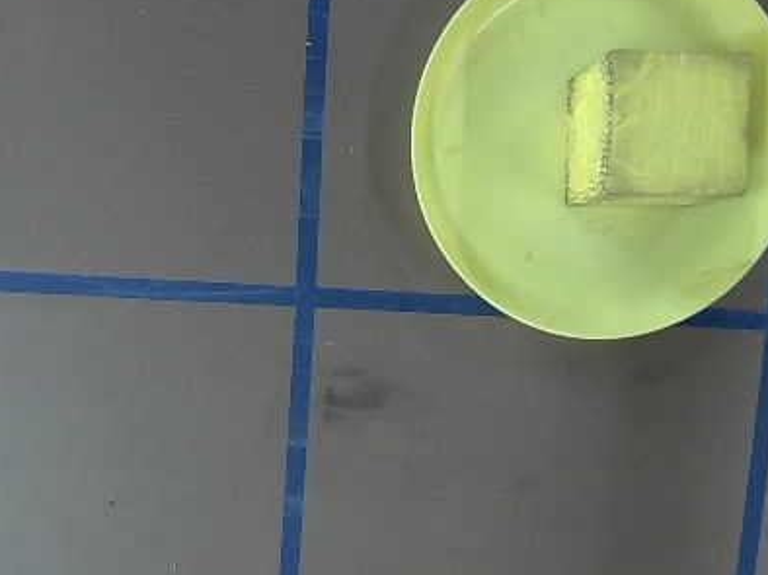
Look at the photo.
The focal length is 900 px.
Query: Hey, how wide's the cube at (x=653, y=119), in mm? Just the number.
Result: 78
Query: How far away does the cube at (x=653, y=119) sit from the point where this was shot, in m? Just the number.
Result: 0.386
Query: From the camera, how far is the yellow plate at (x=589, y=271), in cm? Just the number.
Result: 44.6
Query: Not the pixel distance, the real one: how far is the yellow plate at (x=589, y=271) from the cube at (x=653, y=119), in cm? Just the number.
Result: 8.3
